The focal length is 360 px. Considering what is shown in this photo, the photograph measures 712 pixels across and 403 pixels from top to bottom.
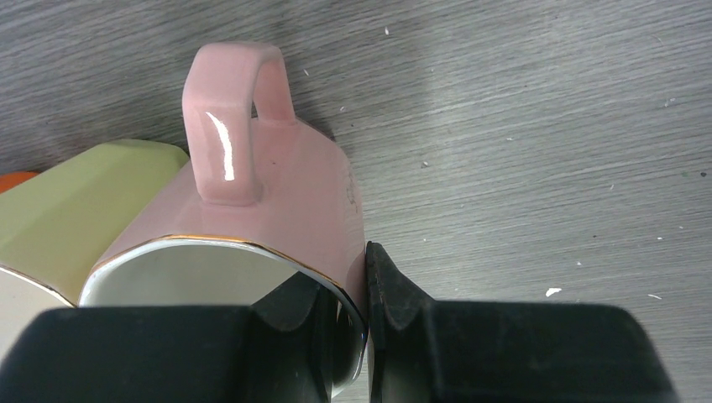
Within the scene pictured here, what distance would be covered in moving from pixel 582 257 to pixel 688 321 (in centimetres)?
10.1

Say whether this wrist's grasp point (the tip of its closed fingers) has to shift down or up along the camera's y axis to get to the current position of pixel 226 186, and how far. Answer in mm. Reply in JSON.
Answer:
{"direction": "up", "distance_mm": 22}

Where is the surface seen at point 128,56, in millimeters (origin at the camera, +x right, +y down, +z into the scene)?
(-115, -74, 181)

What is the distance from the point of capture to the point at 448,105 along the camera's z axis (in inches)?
7.10

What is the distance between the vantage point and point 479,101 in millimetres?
178

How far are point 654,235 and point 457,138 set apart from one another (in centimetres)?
13.5

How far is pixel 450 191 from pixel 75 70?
8.29 inches

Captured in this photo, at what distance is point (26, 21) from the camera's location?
176mm

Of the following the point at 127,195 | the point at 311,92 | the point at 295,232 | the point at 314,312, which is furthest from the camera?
the point at 311,92

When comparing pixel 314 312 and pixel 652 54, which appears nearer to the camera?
pixel 314 312

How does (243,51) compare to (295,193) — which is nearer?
(243,51)

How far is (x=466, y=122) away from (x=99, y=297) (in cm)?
16.8

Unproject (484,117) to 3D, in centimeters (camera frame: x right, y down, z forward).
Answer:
(6.5, -4.3, 18.2)

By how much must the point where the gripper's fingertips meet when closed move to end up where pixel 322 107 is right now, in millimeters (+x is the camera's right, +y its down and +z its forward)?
(-14, -67, 37)

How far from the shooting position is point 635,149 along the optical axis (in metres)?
0.183

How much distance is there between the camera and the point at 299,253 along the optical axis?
0.095 metres

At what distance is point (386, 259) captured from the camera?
12.0 centimetres

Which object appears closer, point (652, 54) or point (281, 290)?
point (281, 290)

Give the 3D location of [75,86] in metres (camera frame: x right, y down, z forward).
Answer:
(-0.150, -0.063, 0.192)

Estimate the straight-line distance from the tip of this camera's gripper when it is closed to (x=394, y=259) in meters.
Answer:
0.095

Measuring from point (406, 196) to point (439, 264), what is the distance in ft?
0.185

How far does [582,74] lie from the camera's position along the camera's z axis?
0.167m

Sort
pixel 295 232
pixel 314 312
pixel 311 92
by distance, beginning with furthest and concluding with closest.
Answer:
pixel 311 92 > pixel 295 232 > pixel 314 312

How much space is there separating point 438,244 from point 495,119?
0.277 ft

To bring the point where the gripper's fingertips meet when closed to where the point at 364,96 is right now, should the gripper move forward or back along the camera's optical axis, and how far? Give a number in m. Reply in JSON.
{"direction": "forward", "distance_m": 0.032}

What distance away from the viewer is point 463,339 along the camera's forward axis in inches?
1.27

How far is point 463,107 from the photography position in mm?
180
